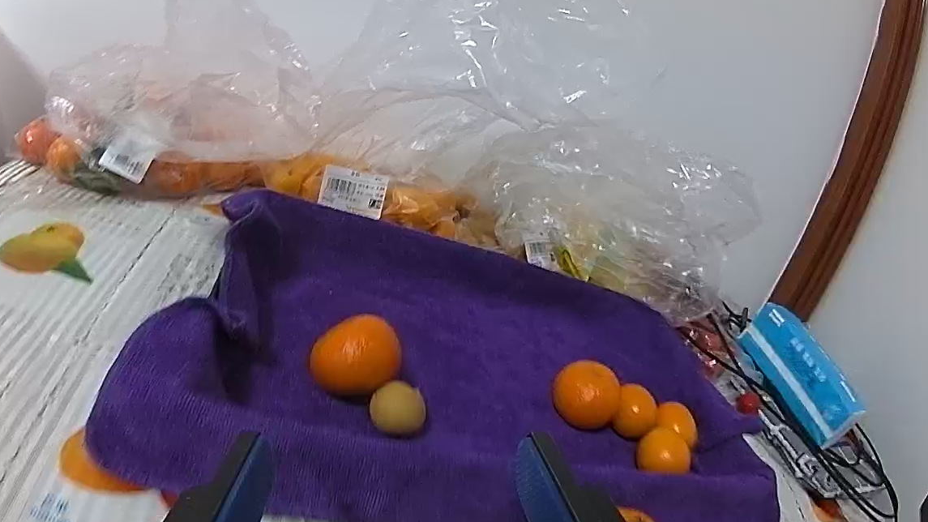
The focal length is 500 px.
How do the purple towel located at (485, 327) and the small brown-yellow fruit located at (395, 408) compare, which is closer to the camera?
small brown-yellow fruit
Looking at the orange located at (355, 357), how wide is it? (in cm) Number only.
4.3
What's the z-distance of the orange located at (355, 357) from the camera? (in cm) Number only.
22.1
